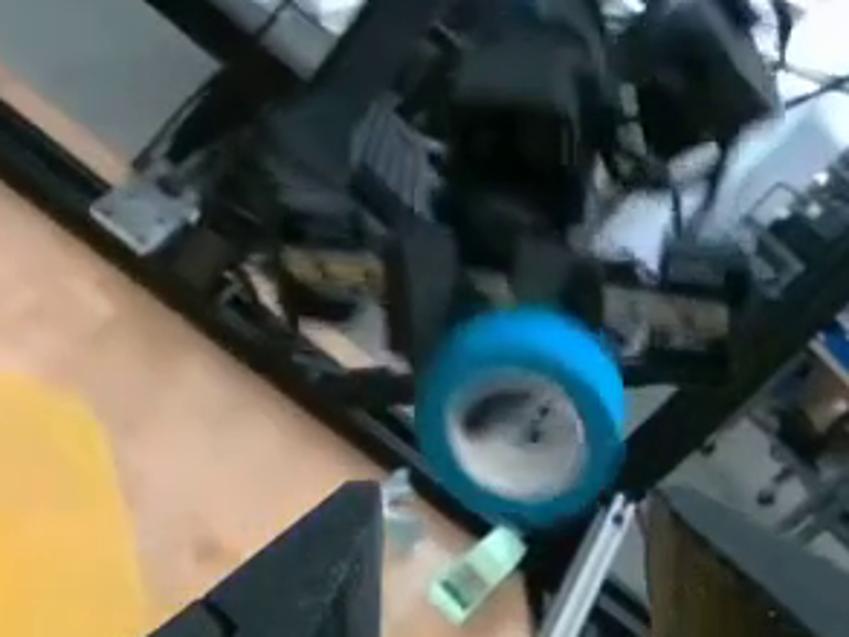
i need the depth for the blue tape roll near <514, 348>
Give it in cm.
27.5
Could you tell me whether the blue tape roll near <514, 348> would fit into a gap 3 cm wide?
no
